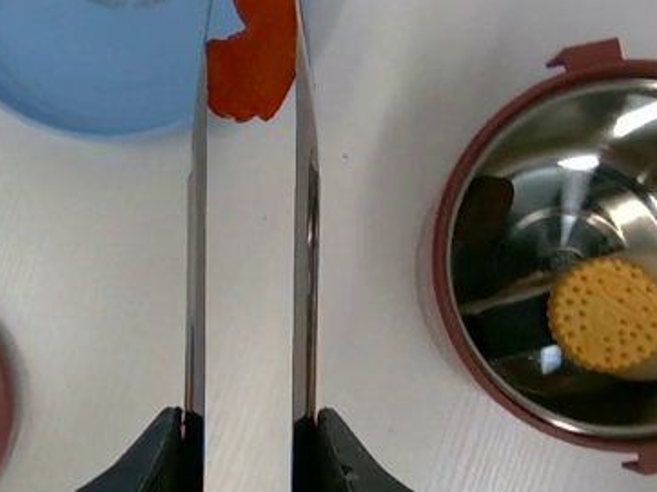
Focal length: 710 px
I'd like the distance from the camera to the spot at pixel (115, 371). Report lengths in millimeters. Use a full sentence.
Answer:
Relative to the camera, the spot at pixel (115, 371) sits at a depth of 358 millimeters.
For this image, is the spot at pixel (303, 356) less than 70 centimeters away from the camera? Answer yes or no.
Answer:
Yes
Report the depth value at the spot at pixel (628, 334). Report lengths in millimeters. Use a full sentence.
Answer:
From the lens, the spot at pixel (628, 334) is about 303 millimeters away.
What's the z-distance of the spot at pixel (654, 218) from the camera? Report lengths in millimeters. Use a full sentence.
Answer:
The distance between the lens and the spot at pixel (654, 218) is 350 millimeters.
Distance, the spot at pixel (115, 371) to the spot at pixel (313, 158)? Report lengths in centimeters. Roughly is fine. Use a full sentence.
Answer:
Measured in 3D, the distance from the spot at pixel (115, 371) to the spot at pixel (313, 158) is 15 centimeters.
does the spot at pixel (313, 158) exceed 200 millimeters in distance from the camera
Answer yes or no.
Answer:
Yes
